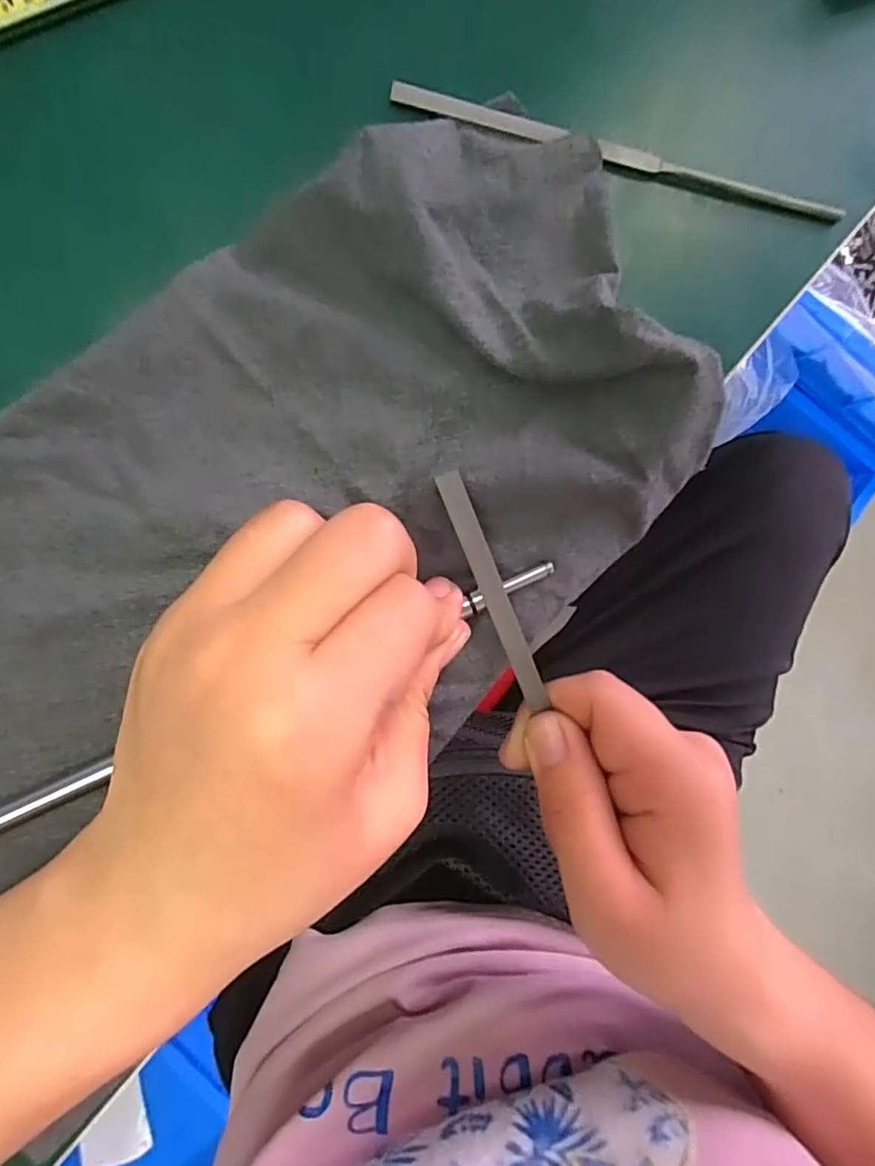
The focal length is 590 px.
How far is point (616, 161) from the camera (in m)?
0.169
